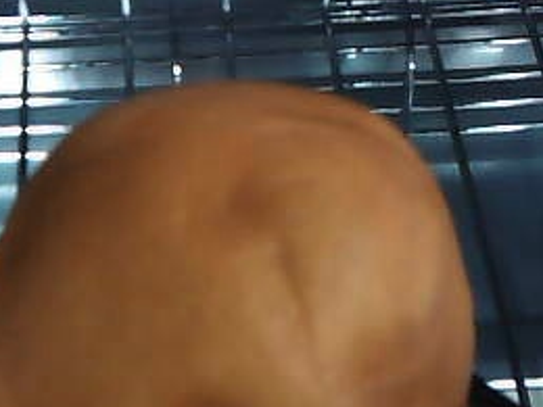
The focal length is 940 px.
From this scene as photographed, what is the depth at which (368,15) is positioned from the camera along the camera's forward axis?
26.5cm

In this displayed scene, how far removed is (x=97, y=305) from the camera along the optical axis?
0.284 ft

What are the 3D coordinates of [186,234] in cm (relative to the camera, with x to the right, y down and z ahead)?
(-0.8, 0.3, 8.6)

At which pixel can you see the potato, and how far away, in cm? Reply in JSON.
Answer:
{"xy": [209, 391], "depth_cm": 8.3}

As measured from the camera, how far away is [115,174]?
0.300 feet

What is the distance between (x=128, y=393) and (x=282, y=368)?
0.014m

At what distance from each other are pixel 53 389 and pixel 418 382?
35 mm

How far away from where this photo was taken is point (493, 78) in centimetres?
26.2

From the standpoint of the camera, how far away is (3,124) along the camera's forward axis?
258 mm

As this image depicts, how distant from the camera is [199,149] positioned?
0.301 ft

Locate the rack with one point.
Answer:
[145,80]

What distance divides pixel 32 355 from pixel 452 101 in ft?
0.609

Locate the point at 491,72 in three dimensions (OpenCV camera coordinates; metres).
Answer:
(0.059, -0.036, 0.259)

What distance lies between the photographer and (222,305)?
8.4 centimetres

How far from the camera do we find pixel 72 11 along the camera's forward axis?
0.858ft
